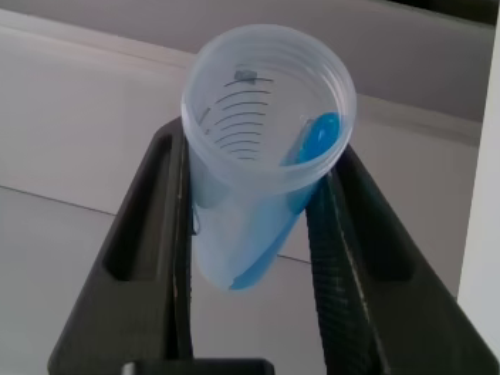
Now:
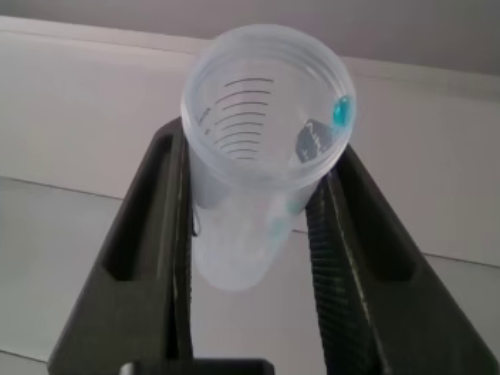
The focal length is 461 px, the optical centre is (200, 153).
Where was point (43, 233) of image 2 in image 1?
out of view
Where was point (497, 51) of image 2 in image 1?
[413, 84]
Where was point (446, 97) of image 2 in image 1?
[364, 122]
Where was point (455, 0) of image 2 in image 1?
[379, 32]
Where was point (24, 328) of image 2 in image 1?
out of view
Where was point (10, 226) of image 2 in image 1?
out of view
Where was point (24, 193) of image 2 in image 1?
out of view
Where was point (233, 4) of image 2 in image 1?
[172, 10]
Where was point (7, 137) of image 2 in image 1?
out of view
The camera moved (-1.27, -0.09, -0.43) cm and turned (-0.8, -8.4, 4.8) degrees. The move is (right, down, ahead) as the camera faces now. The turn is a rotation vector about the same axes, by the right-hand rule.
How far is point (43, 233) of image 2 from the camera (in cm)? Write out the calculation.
In image 1: out of view, so can't triangulate
Estimated depth ≈ 112.9 cm
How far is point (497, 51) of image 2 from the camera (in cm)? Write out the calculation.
In image 1: (413, 84)
Lens distortion: small
Corrected for the turn = (413, 84) rotated by (0.8, 8.4, -4.8) degrees = (495, 49)
Parallax in x = 495 − 497 = -2 px, too small to triangulate
Estimated depth ≈ 93.3 cm
